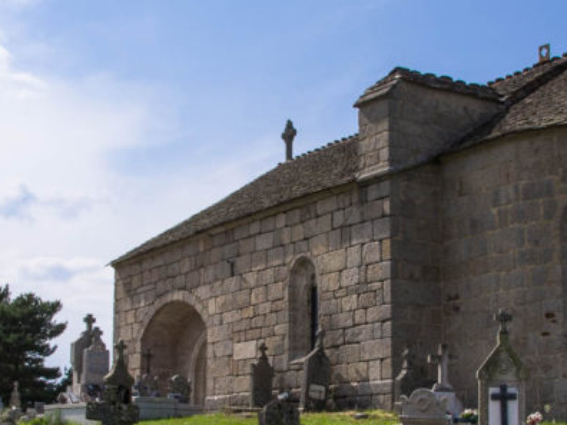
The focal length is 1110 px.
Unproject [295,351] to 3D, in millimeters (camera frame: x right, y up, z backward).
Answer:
(303, -3456, -27381)

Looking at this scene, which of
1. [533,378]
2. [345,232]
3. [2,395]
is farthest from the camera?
[2,395]

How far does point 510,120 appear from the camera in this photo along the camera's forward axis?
24.0 m

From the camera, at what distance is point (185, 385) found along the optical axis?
30888 mm

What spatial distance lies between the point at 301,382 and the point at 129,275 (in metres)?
11.2

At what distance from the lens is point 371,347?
959 inches

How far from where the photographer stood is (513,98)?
26196 mm

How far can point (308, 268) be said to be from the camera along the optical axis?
1086 inches

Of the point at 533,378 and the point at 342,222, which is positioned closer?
the point at 533,378

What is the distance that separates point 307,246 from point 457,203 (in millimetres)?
4506

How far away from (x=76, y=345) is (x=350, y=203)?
11834 mm

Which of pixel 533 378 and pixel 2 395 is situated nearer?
pixel 533 378

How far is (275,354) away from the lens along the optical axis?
91.4 ft

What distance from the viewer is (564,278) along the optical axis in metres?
21.9

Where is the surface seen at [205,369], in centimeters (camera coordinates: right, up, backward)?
(-231, -467, -3261)

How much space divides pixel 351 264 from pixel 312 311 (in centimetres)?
238

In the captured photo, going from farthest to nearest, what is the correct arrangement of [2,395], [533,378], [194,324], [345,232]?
1. [2,395]
2. [194,324]
3. [345,232]
4. [533,378]

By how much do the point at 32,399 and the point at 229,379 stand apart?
25790 millimetres

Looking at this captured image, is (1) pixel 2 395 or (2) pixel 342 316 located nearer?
(2) pixel 342 316

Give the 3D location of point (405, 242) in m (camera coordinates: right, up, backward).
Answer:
(2.70, -0.67, -24.42)

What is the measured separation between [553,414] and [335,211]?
7.62m

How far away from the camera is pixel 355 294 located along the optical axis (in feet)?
82.5

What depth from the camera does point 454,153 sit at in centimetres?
2452
